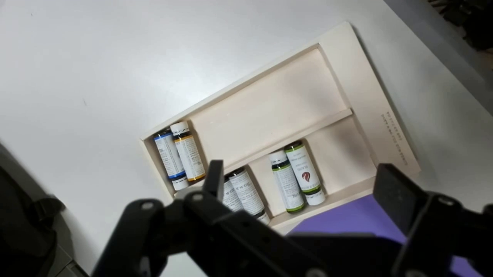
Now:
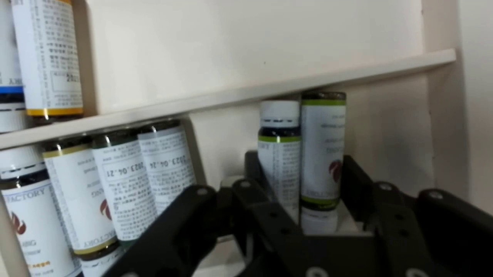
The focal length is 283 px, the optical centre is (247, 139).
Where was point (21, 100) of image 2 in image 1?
[185, 175]
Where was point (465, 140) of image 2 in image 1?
[371, 146]
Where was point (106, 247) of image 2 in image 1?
hidden
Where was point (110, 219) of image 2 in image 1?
hidden
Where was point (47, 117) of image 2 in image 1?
[195, 180]
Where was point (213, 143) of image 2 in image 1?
[260, 173]
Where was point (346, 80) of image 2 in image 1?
[306, 134]
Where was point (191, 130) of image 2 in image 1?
[250, 170]
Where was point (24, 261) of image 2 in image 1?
hidden
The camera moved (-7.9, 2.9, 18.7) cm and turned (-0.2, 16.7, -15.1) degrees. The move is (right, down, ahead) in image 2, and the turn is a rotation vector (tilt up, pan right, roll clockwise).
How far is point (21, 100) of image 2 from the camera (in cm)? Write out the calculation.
In image 1: (185, 175)
Lens distortion: small
Corrected for the turn = (185, 175) rotated by (0.2, -16.7, 15.1) degrees = (82, 147)
Disparity in x = 82 - 21 = 61 px
Pixels from centre = 82 - 247 = -165 px
Depth = (focal length * move right - pixels from centre * move ahead) / disparity = (283 * (-7.9) - (-165) * 18.7) / 61 = (-2235.7 - (-3085.5)) / 61 = 849.8 / 61 = 13.9 cm
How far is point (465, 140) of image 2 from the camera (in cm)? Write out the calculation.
In image 1: (371, 146)
Lens distortion: small
Corrected for the turn = (371, 146) rotated by (0.2, -16.7, 15.1) degrees = (277, 164)
Disparity in x = 277 - 465 = -188 px
Pixels from centre = 277 - 247 = 30 px
Depth = (focal length * move right - pixels from centre * move ahead) / disparity = (283 * (-7.9) - 30 * 18.7) / (-188) = (-2235.7 - 561) / (-188) = -2796.7 / (-188) = 14.9 cm
